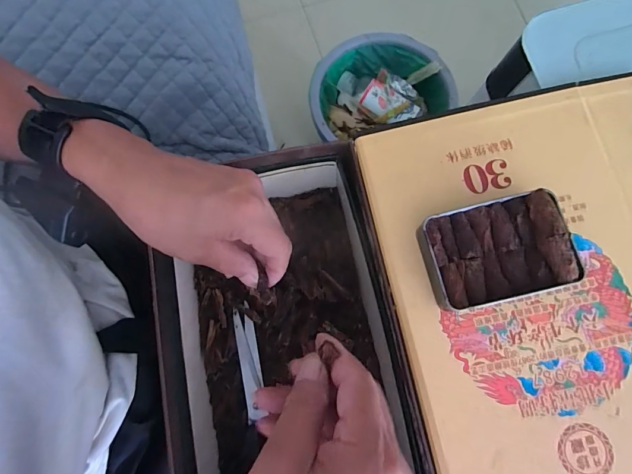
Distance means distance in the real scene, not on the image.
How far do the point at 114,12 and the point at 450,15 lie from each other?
1.246 metres

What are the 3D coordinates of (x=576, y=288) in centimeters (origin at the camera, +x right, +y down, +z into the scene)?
(18.0, 3.6, 24.7)

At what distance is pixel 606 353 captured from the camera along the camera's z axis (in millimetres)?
237

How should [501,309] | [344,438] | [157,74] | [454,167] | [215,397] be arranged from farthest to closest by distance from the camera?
[157,74]
[215,397]
[454,167]
[501,309]
[344,438]

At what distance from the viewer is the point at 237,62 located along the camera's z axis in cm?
51.0

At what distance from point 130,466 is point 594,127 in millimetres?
491

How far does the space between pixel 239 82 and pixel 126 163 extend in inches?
13.13

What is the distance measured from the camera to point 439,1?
4.159 ft

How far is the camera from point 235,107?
0.505 meters

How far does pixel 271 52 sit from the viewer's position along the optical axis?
38.40 inches

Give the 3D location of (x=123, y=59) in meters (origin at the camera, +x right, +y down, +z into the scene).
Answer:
(-0.237, -0.218, 0.439)

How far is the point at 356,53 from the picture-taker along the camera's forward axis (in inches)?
28.21

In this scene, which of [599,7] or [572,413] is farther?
[599,7]

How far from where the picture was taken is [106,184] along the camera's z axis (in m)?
0.230

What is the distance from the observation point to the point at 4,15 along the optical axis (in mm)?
408

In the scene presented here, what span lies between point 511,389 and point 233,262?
0.213 meters

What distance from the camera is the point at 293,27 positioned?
0.985 metres

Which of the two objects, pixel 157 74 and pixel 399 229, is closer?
pixel 399 229

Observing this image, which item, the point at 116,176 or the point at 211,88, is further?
the point at 211,88

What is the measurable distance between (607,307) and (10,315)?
1.284ft

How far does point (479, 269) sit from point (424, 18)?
139.7 cm

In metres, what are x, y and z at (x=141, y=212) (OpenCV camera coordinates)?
(-0.113, -0.016, 0.232)

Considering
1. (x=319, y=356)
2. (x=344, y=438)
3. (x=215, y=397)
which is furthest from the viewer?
(x=215, y=397)
